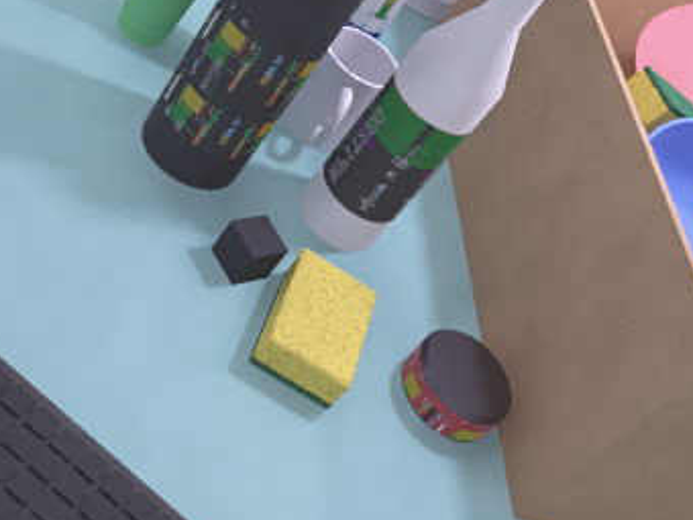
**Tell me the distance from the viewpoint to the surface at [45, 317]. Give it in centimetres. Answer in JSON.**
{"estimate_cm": 68.9}

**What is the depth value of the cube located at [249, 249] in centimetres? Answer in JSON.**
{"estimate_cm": 77.7}

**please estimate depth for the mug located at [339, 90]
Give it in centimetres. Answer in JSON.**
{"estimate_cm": 91.1}

